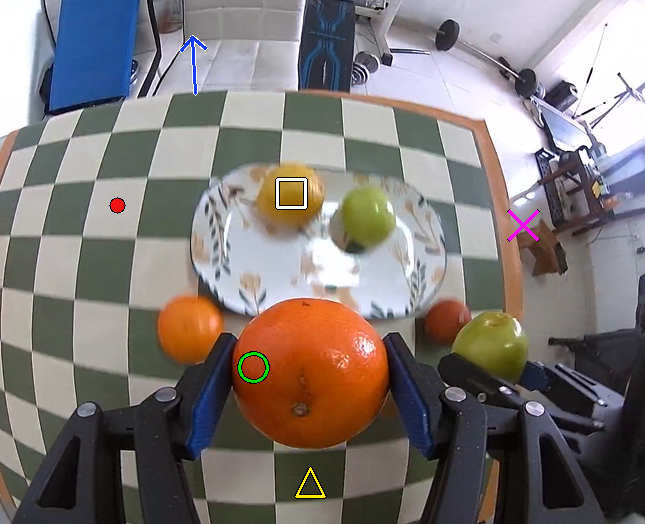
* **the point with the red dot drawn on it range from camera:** 0.264 m
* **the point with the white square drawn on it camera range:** 0.243 m
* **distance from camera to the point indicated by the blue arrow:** 0.654 m
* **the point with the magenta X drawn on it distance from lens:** 1.349 m
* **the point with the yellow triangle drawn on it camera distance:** 0.249 m
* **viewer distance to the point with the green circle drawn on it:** 0.089 m
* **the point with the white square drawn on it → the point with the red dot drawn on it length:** 0.207 m
